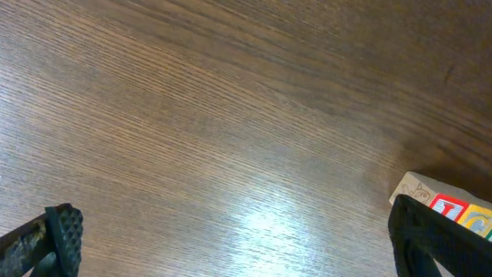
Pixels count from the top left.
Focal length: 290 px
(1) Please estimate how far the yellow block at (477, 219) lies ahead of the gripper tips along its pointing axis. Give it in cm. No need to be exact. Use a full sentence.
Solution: Ignoring sideways offset, the yellow block at (477, 219) is ahead of the fingertips along the approach axis by 9 centimetres.
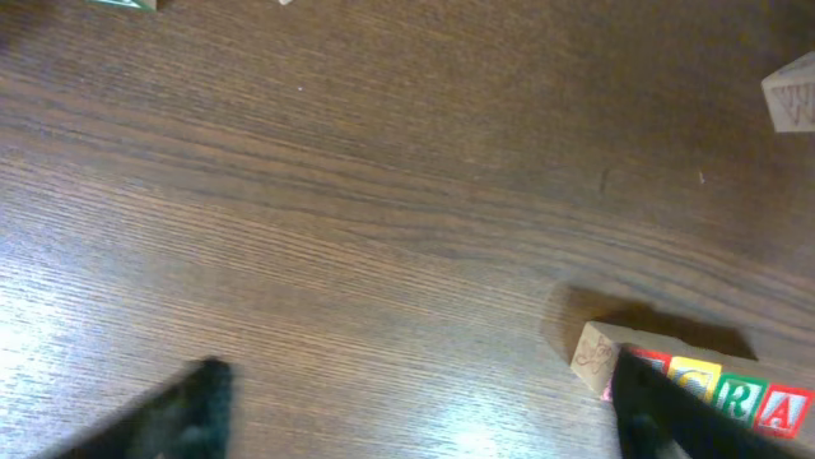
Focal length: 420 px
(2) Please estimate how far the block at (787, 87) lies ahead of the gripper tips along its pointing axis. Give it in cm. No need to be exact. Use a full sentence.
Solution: Ignoring sideways offset, the block at (787, 87) is ahead of the fingertips along the approach axis by 14 centimetres.
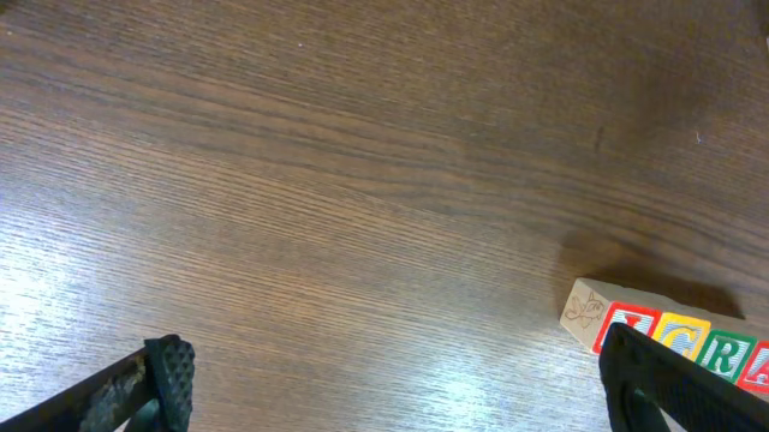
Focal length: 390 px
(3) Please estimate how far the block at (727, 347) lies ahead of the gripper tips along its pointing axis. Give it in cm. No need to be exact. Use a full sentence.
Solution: Ignoring sideways offset, the block at (727, 347) is ahead of the fingertips along the approach axis by 8 centimetres.
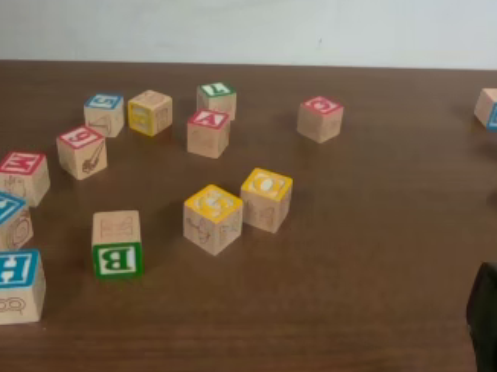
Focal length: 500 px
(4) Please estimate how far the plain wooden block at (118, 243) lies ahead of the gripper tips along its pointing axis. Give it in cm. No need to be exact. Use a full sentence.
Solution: Ignoring sideways offset, the plain wooden block at (118, 243) is ahead of the fingertips along the approach axis by 17 centimetres.
